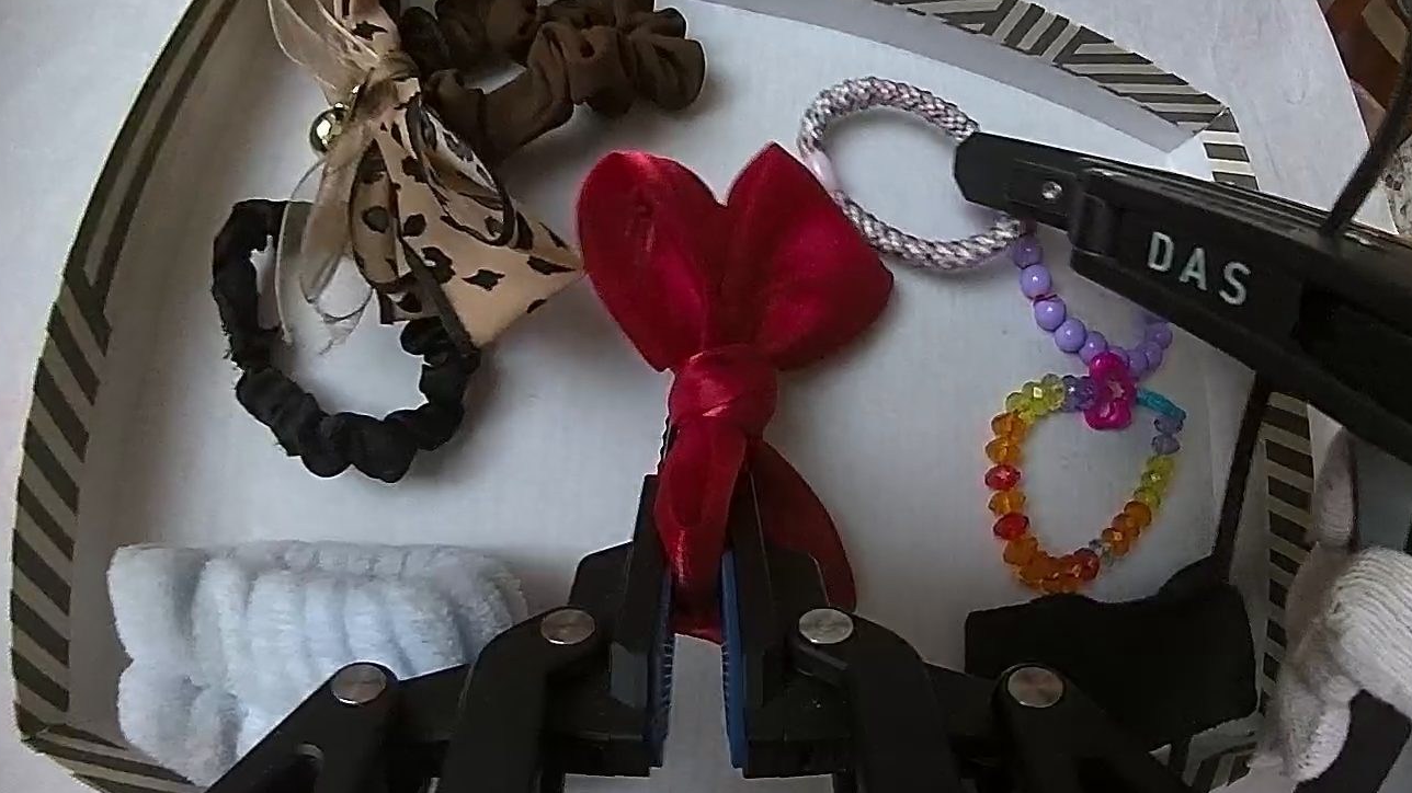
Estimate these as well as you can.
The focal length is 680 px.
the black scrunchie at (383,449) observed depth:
119 millimeters.
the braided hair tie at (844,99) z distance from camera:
179 millimeters.
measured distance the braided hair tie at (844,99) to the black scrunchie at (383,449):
147 millimeters.
